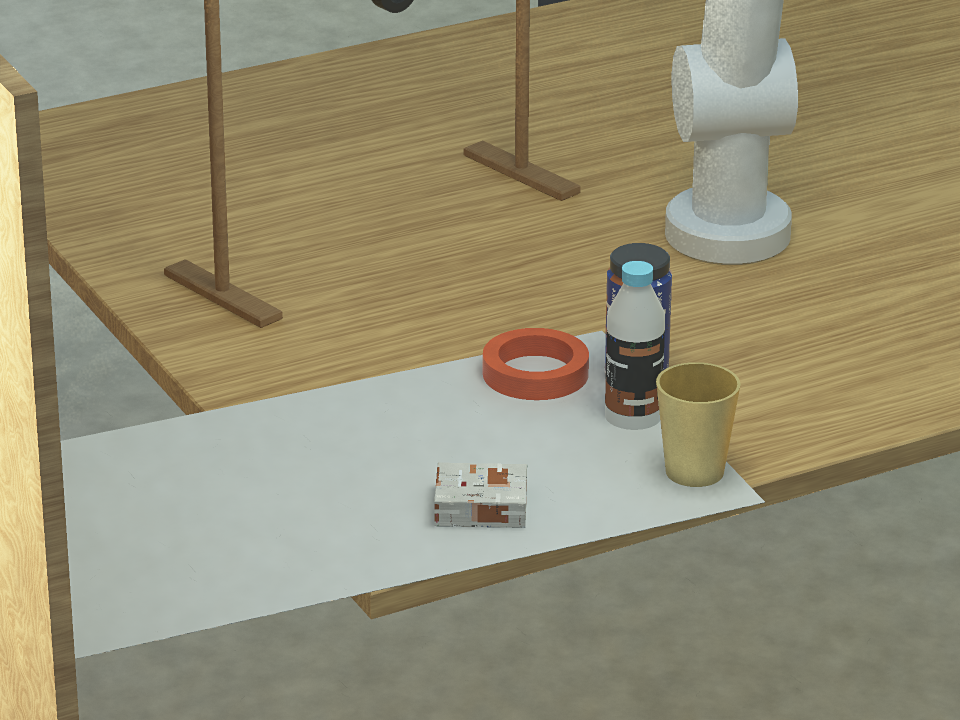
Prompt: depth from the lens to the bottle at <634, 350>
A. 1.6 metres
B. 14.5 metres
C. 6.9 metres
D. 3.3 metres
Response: D

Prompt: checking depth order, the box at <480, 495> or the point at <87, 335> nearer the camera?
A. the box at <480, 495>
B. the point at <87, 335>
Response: A

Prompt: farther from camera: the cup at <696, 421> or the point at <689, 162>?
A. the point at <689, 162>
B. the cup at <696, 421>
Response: A

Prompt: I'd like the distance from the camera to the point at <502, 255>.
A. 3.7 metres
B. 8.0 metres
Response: A

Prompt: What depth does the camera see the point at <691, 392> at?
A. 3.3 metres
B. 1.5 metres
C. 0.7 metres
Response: A

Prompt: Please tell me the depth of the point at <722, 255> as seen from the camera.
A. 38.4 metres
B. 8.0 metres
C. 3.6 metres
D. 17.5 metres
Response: C

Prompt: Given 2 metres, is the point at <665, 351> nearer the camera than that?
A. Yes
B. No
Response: B

